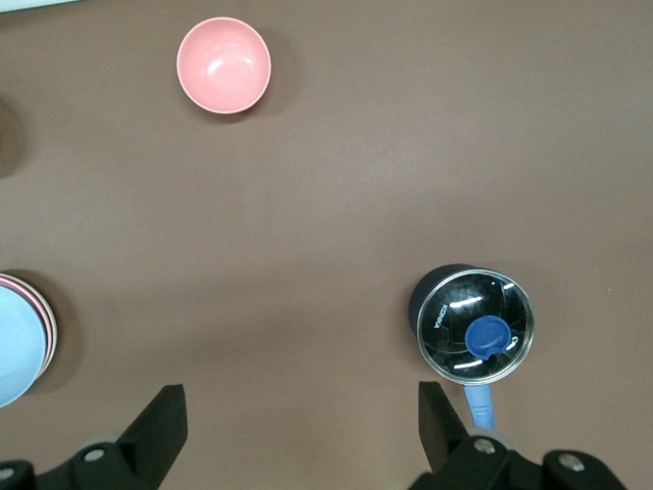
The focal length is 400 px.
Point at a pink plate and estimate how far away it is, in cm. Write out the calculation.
Position in the image: (222, 56)
Edges: (190, 31), (258, 99)
Span in the image = √((258 - 190)² + (99 - 31)²) = 96 px
True span ≈ 13.9 cm
Distance = focal length × true span / span in the image = 400 × 13.9 / 96 = 57.9 cm
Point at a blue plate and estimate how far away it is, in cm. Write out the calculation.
Position in the image: (21, 327)
Edges: (22, 297), (22, 393)
Span in the image = 393 - 297 = 96 px
True span ≈ 14.7 cm
Distance = focal length × true span / span in the image = 400 × 14.7 / 96 = 61.2 cm
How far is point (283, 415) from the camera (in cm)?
67.3
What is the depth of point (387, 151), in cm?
63.5
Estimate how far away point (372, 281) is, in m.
0.65
